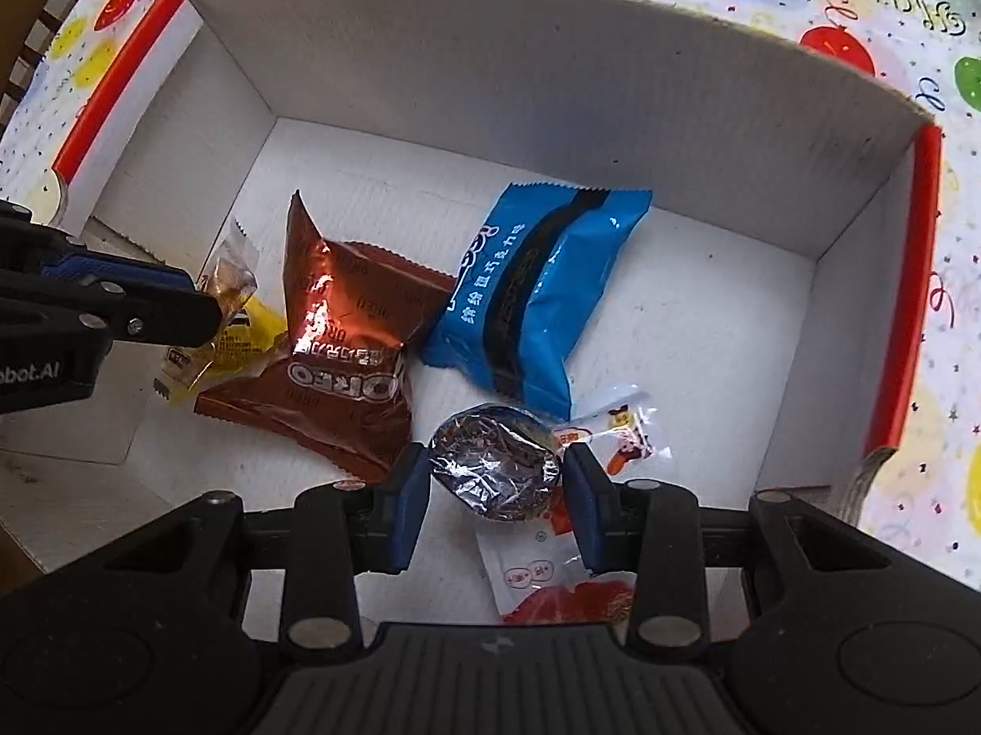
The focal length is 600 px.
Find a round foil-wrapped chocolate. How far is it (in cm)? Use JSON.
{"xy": [493, 462], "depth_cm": 13.7}
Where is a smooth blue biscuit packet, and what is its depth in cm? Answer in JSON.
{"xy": [533, 294], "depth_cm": 19.9}
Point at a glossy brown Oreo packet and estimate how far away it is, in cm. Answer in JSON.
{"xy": [335, 359], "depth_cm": 19.2}
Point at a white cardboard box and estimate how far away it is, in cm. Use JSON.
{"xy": [518, 48], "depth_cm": 18.3}
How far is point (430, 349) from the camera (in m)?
0.230
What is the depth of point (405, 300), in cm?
21.1
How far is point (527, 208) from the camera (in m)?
0.224
